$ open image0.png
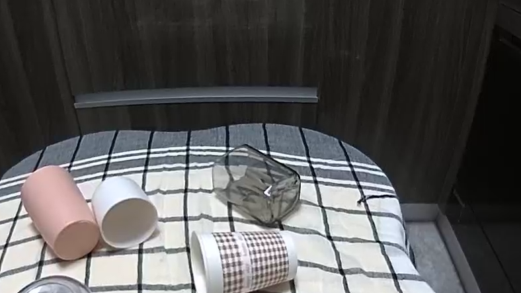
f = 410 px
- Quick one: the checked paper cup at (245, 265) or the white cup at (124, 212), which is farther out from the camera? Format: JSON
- {"result": "white cup"}
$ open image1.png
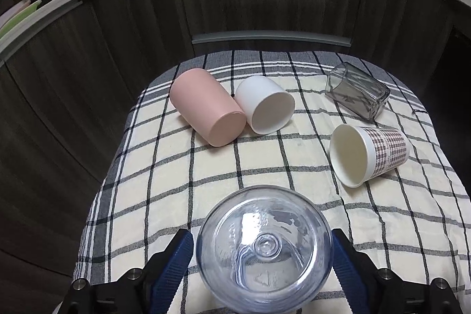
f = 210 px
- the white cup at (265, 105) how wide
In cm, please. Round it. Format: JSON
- {"result_cm": 6}
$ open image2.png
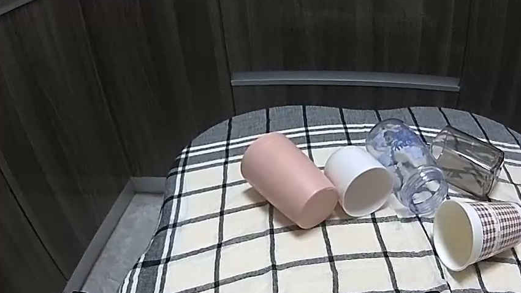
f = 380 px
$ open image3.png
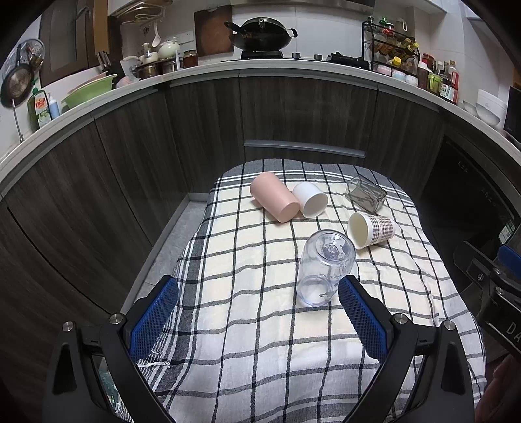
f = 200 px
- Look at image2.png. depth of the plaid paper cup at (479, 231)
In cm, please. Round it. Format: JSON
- {"result_cm": 31}
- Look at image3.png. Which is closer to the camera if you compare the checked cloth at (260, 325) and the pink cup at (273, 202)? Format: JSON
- {"result": "checked cloth"}
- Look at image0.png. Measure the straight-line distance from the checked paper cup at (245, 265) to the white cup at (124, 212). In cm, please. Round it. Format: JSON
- {"result_cm": 15}
